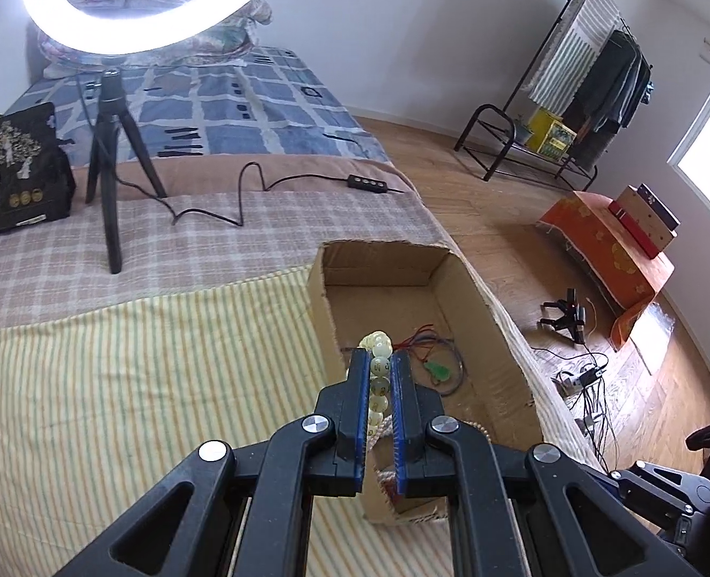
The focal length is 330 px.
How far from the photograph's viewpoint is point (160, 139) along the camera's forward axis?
0.468 m

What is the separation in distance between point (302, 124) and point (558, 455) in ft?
2.440

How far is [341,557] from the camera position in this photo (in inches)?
7.59

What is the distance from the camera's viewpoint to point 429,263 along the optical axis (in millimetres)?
383

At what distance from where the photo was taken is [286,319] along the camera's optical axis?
0.320 meters

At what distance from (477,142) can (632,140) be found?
149.7cm

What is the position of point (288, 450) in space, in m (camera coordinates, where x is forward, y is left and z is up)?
(0.070, 0.016, -0.038)

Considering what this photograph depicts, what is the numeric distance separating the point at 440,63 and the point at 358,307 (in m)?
1.791

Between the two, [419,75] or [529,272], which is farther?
[419,75]

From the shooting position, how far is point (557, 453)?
61mm

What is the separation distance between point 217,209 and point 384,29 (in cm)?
149.5

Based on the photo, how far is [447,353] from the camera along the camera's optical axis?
0.352m

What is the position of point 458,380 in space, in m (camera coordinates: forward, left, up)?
(0.333, -0.109, -0.099)

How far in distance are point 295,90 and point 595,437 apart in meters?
1.392

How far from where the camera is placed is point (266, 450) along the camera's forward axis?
7.0cm

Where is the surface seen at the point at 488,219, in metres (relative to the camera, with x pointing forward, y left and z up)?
(1.359, -0.589, 0.303)

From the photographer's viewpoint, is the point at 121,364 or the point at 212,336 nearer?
the point at 121,364

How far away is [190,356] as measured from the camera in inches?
10.24

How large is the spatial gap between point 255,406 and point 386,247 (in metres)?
0.205

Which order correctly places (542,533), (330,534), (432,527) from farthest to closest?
(432,527) → (330,534) → (542,533)

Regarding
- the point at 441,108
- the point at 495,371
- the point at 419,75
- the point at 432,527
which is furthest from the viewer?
the point at 441,108

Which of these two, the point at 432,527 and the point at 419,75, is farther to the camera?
the point at 419,75

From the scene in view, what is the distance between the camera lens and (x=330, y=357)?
0.268 metres
